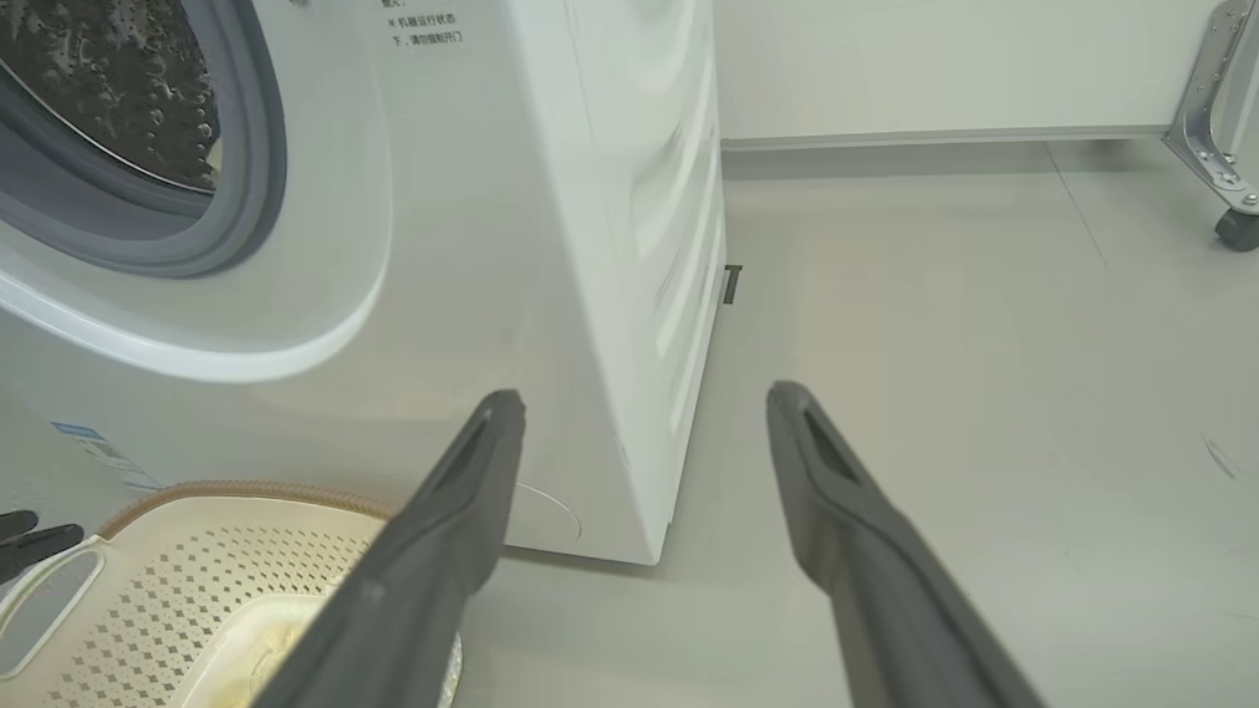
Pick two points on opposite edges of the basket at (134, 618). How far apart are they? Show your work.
Physical size: about 16.4 cm
Opposite edges: (53, 557), (221, 684)
Size in pixels = sqrt((221 - 53)^2 + (684 - 557)^2) = 211 px
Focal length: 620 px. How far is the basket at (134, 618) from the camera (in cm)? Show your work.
Distance = focal length * physical size / size in pixels = 620 * 16.4 / 211 = 48.2 cm
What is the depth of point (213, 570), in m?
0.505
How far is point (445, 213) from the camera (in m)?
0.280
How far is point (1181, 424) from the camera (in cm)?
54.5
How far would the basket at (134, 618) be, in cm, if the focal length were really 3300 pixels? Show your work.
Distance = focal length * physical size / size in pixels = 3300 * 16.4 / 211 = 256.5 cm
